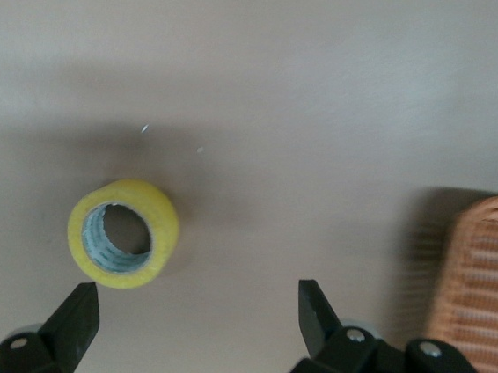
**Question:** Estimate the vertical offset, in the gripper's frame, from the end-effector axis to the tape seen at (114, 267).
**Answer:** 6.7 centimeters down

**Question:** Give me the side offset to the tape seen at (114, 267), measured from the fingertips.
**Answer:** 9.6 centimeters to the left

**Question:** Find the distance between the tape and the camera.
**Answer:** 34.5 centimeters

